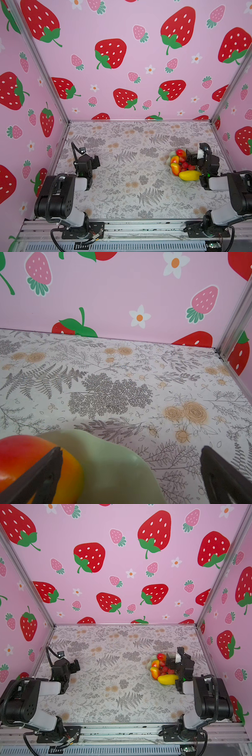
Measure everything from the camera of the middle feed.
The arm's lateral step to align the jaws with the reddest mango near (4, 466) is 8.4 centimeters left.
